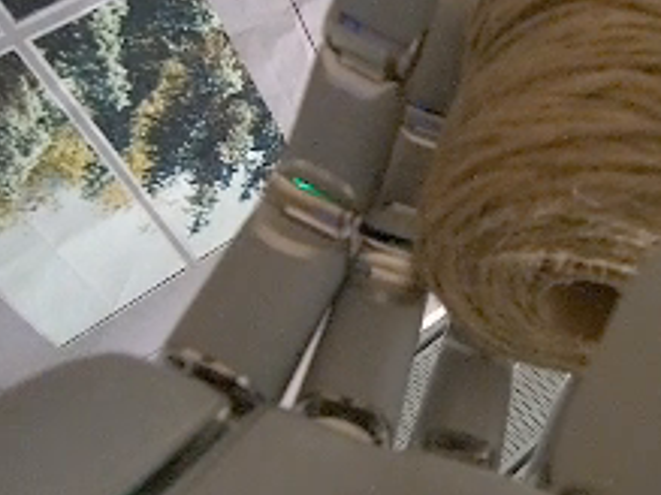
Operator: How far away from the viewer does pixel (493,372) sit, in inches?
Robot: 5.1
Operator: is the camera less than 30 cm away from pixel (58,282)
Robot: no
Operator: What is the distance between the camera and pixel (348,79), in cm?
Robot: 11.4
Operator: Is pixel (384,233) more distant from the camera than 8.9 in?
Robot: no
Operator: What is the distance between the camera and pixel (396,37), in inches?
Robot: 4.4
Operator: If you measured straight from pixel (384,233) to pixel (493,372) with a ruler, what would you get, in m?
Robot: 0.034
